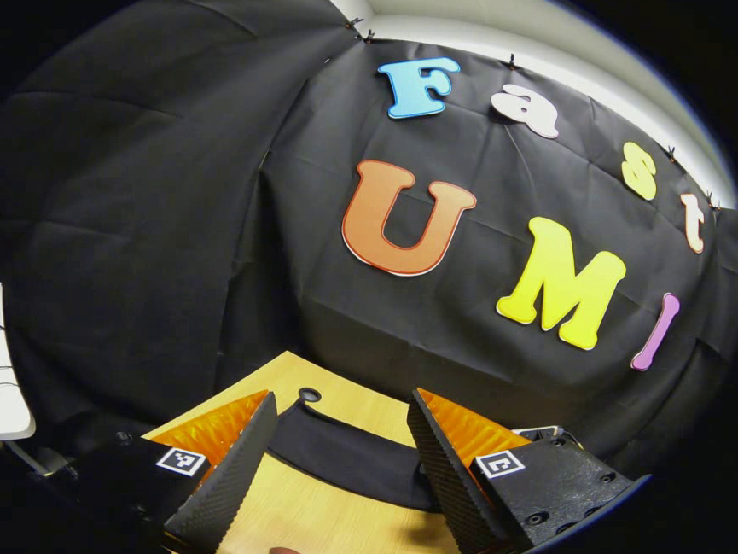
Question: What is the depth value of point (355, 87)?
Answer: Maybe 0.665 m.

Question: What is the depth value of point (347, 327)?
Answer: Maybe 0.693 m.

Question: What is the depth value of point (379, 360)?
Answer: Maybe 0.684 m.

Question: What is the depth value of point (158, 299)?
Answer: Maybe 0.568 m.

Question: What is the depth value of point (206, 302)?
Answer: Maybe 0.683 m.

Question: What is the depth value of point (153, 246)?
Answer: Maybe 0.518 m.

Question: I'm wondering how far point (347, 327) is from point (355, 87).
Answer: My estimate is 0.828 m.

